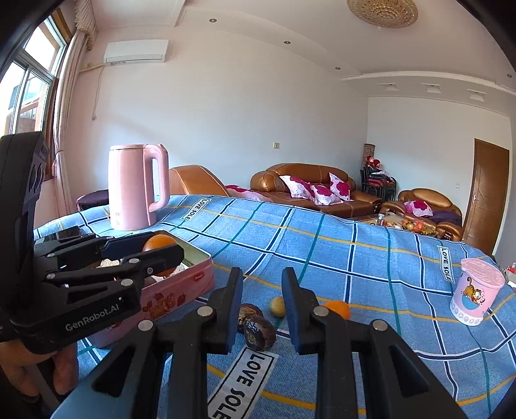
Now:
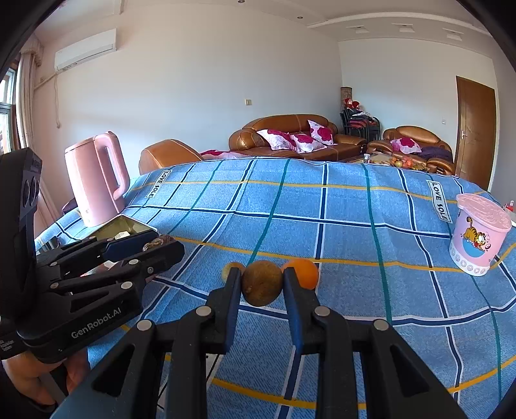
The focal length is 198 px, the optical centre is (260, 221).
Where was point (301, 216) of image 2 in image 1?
[332, 266]
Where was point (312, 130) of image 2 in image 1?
[331, 183]
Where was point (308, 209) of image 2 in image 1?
[338, 261]
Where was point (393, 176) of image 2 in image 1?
[410, 240]
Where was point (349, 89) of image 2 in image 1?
[372, 147]
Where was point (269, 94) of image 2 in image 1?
[297, 141]
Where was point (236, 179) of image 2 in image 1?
[275, 223]
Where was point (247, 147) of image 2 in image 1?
[268, 190]
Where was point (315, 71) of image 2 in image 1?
[343, 125]
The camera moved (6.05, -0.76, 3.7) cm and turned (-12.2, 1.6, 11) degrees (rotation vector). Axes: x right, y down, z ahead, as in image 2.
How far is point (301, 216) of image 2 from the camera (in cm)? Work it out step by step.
In image 1: (332, 266)
Lens distortion: too large to triangulate
Estimated depth ~ 29.8 cm
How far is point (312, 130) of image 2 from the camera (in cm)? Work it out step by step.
In image 1: (331, 183)
Lens distortion: too large to triangulate
Estimated depth ~ 272.5 cm
